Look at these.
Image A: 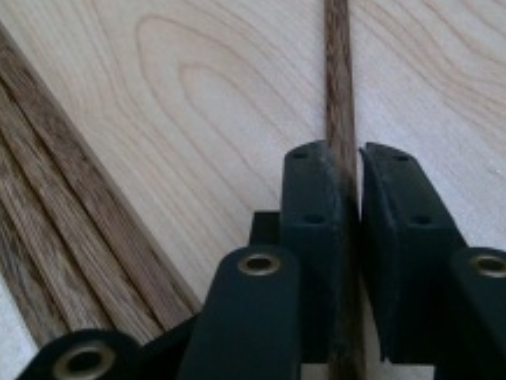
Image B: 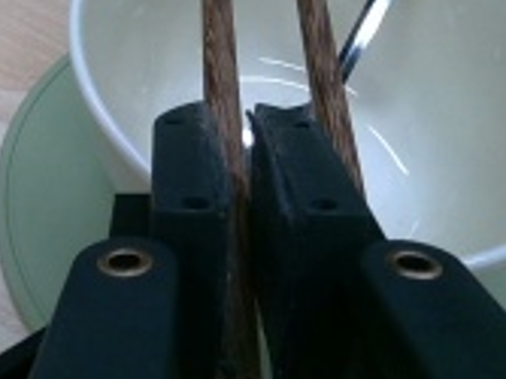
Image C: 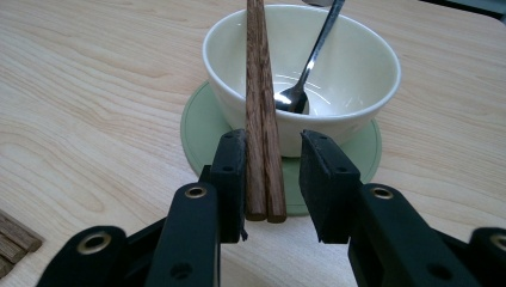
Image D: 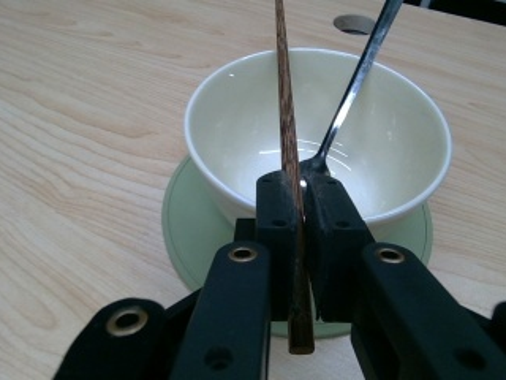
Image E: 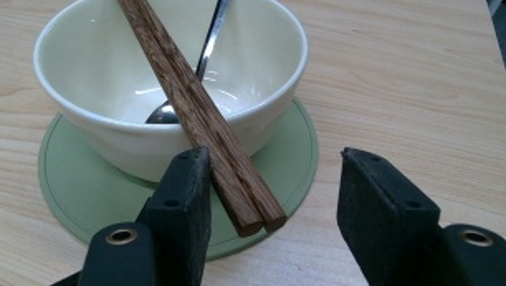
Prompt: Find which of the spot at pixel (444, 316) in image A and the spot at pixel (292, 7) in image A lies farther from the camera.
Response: Out of the spot at pixel (444, 316) in image A and the spot at pixel (292, 7) in image A, the one further from the camera is the spot at pixel (292, 7) in image A.

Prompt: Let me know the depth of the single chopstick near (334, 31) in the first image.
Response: The image puts the single chopstick near (334, 31) in the first image at a depth of 13.6 centimetres.

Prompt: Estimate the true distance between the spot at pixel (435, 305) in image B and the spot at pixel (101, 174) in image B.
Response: Between the spot at pixel (435, 305) in image B and the spot at pixel (101, 174) in image B, the distance is 14.1 centimetres.

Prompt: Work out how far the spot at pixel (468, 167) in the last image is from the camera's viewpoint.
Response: The distance between the camera and the spot at pixel (468, 167) in the last image comes out to 21.5 centimetres.

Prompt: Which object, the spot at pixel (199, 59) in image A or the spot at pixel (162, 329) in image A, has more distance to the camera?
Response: In terms of distance to the camera, between the spot at pixel (199, 59) in image A and the spot at pixel (162, 329) in image A the larger belongs to the spot at pixel (199, 59) in image A.

